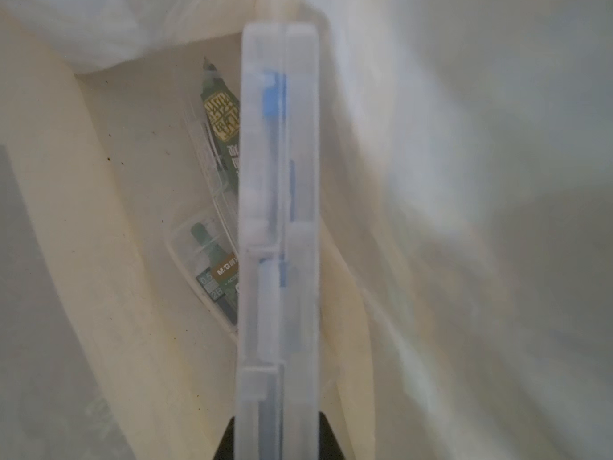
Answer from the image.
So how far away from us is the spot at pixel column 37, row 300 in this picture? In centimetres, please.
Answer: 11.8 cm, roughly.
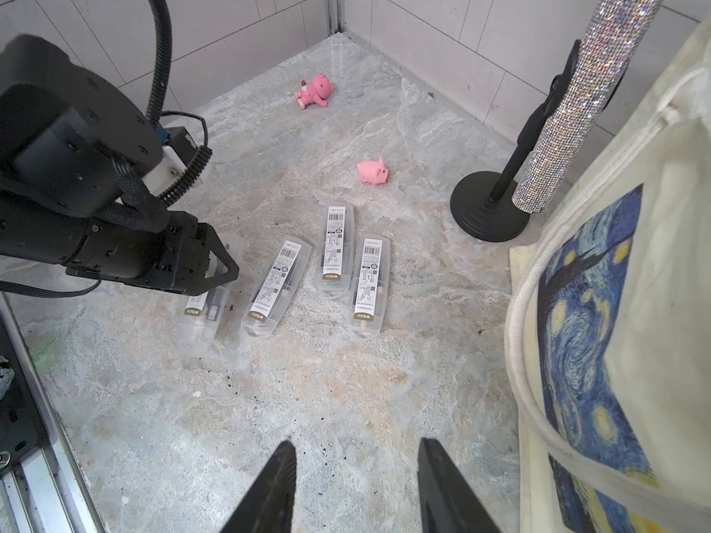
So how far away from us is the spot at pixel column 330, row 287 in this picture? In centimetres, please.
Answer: 39.5 cm, roughly.
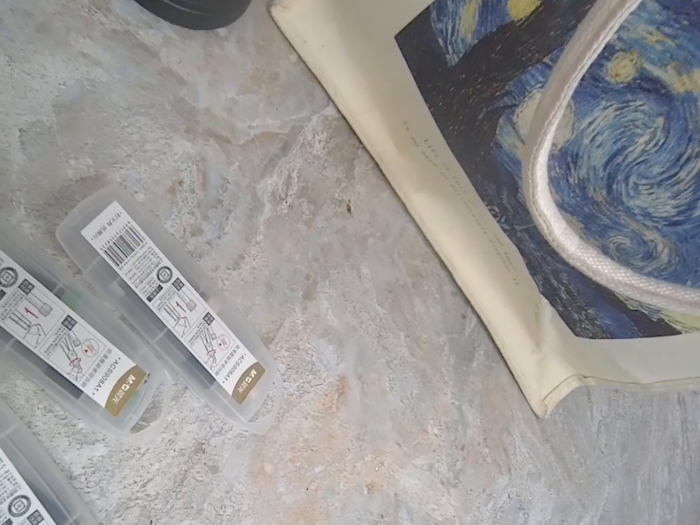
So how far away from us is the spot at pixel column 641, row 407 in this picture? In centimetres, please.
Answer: 53.8 cm, roughly.
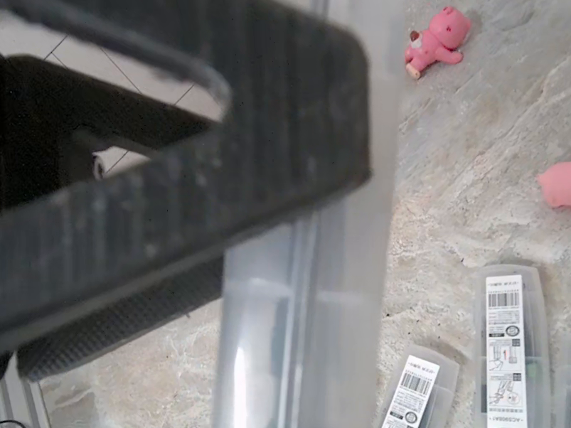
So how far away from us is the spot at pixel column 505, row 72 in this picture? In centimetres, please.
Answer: 45.9 cm, roughly.
